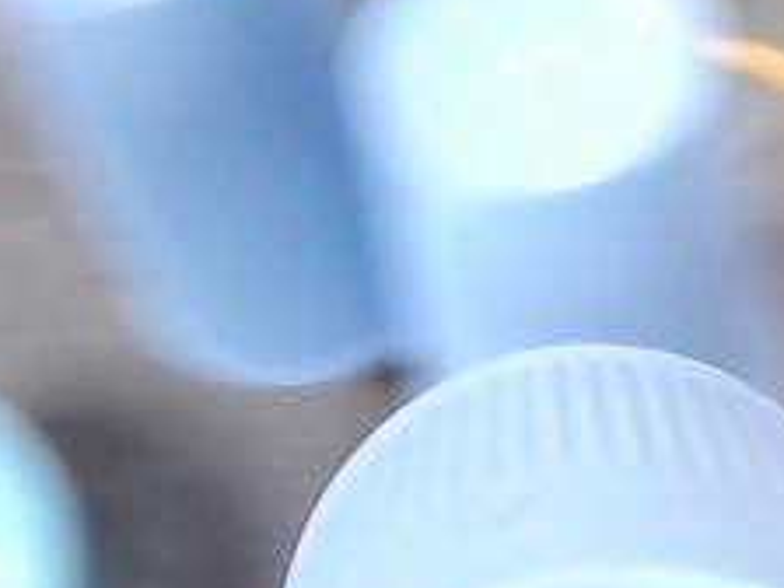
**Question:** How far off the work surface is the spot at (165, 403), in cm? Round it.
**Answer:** About 0 centimeters.

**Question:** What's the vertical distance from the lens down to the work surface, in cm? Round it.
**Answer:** About 35 centimeters.

